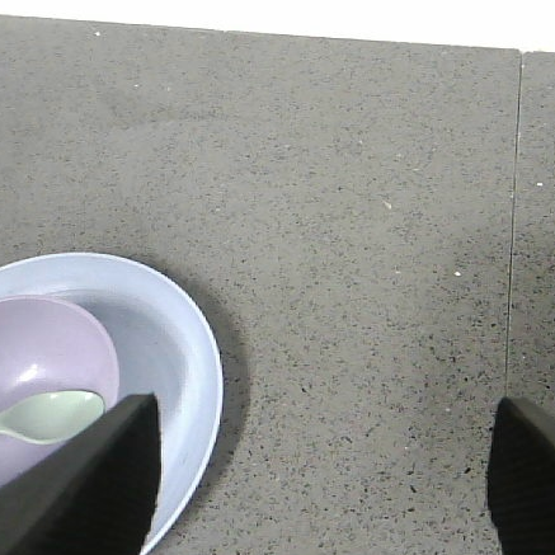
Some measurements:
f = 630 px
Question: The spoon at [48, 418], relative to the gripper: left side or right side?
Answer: Going by the photo, left.

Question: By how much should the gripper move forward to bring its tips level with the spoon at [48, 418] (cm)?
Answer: 22.3 centimeters forward.

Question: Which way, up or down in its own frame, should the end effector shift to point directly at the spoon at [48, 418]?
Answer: Shift down.

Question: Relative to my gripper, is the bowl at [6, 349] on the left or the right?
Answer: My answer: left.

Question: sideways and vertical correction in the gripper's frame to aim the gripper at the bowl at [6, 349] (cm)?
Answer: Move 20.4 centimeters left and 11.0 centimeters down.

